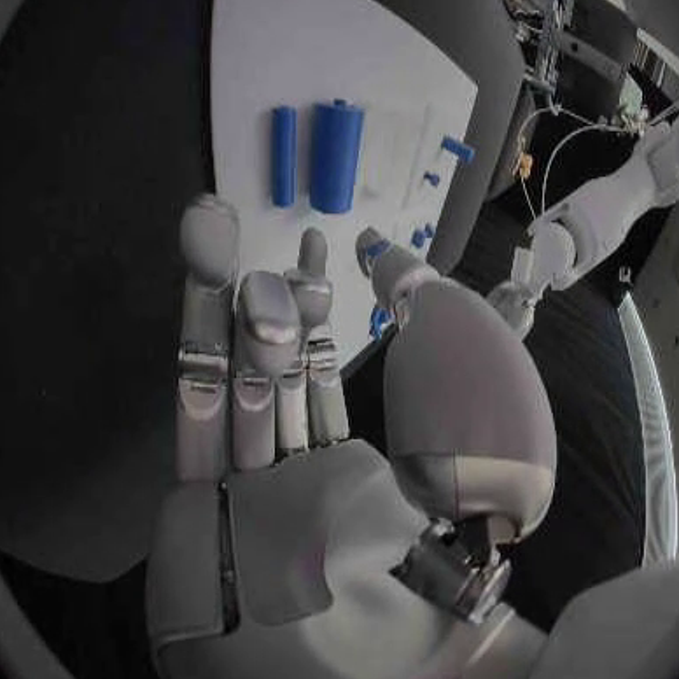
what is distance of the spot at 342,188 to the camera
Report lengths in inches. roughly 5.6 inches
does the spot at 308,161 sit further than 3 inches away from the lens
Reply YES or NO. YES
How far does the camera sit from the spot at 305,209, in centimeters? roughly 17.1 centimeters
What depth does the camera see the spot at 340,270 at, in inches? roughly 9.9 inches
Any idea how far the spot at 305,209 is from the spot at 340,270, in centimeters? roughly 8.7 centimeters
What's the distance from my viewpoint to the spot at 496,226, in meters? roughly 2.024 meters
